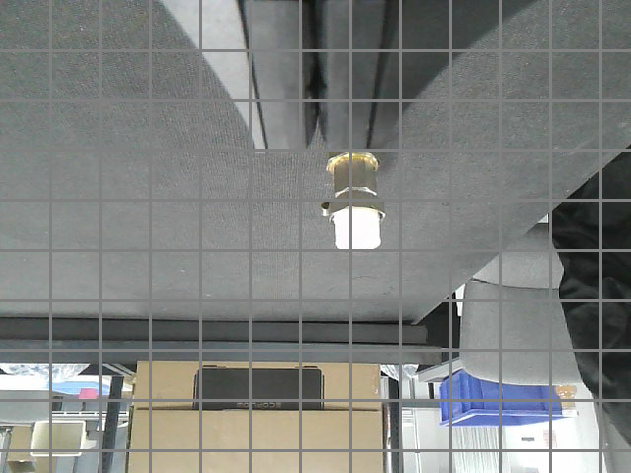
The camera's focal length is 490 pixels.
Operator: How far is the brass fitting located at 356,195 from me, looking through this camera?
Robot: 13.1 inches.
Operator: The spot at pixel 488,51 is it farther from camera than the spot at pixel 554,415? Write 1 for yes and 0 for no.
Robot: 0
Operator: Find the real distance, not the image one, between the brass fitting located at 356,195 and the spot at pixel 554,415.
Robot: 57.8 inches.
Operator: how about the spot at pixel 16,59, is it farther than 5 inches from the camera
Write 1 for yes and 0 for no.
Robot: 1
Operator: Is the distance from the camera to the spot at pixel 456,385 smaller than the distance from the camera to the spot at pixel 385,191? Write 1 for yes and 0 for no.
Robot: 0
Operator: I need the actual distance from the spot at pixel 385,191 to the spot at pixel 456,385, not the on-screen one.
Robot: 53.4 inches.
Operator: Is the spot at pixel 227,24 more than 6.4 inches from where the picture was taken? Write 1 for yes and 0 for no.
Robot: 0
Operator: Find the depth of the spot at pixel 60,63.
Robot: 12.0 inches.
